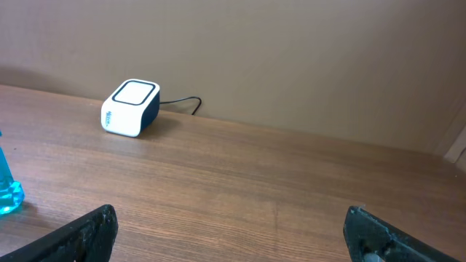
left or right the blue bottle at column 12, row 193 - Left
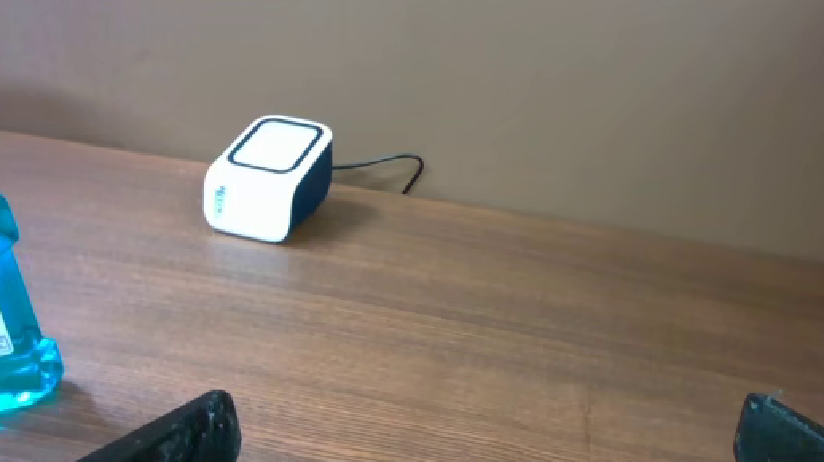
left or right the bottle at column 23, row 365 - Left
